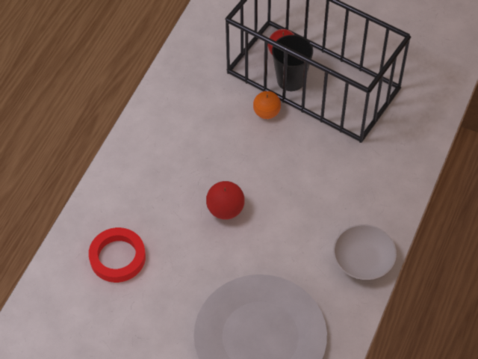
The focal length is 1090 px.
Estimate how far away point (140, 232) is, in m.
2.210
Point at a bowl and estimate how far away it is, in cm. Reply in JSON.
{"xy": [364, 252], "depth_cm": 217.6}
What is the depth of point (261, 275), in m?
2.137
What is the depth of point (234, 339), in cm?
207.7
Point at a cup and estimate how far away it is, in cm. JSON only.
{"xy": [293, 63], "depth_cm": 241.2}
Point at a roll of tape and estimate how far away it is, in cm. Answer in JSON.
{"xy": [125, 271], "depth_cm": 213.5}
